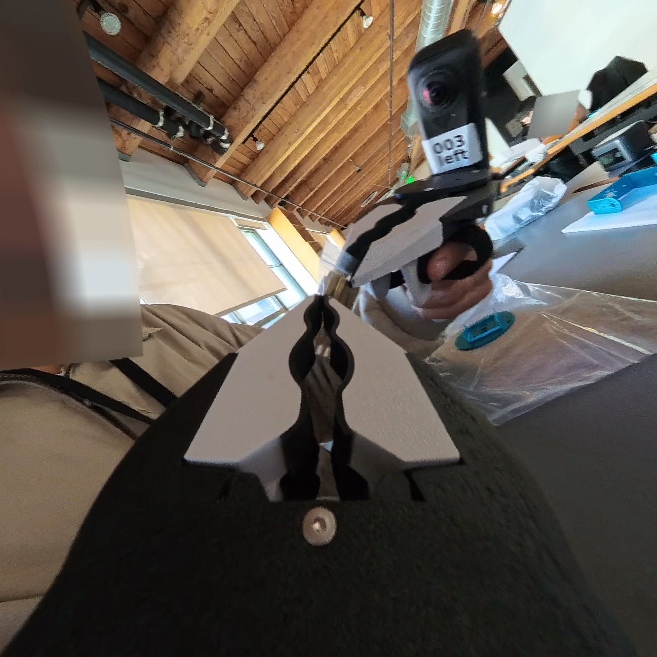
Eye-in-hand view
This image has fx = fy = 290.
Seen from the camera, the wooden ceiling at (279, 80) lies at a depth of 3.26 m.
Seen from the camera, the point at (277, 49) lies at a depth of 3.17 m.
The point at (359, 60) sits 4.04 m from the camera.
